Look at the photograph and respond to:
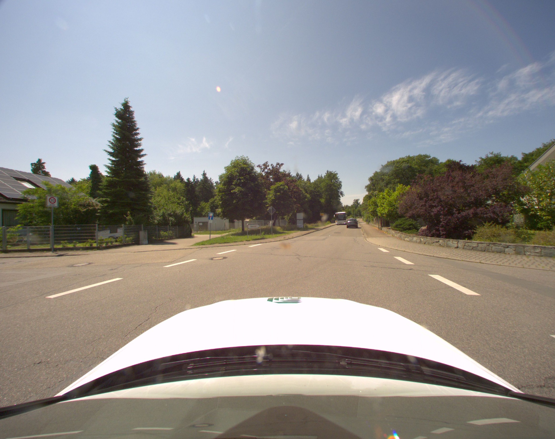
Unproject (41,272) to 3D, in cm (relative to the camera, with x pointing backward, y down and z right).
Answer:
(-710, 185, -820)

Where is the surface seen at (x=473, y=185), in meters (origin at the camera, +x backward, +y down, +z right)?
(-12.86, -1.97, 11.93)

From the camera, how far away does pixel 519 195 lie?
1169 centimetres

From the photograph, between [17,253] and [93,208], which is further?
[93,208]

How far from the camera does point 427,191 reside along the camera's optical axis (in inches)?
513

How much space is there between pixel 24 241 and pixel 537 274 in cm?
2726

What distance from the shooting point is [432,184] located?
44.0ft

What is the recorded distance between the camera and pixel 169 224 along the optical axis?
25.6 meters

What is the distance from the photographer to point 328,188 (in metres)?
70.9

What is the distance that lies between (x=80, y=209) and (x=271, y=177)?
2291 centimetres

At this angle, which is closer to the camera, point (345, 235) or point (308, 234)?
point (345, 235)

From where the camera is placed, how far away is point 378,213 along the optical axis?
76.0 ft

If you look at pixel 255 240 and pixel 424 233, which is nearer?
pixel 424 233

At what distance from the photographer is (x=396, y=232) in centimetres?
1652

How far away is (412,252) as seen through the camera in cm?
977

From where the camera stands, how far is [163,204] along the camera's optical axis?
32700 mm

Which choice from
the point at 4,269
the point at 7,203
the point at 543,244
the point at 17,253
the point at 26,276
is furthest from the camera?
the point at 7,203

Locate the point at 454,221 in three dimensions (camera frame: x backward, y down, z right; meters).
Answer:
(-11.70, 0.19, 9.76)

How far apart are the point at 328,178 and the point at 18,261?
7236 centimetres

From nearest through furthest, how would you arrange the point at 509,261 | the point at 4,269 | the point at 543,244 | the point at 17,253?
the point at 509,261
the point at 4,269
the point at 543,244
the point at 17,253

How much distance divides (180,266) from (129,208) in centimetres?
1636

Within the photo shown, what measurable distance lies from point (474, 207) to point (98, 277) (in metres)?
17.4

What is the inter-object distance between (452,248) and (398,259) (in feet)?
15.1
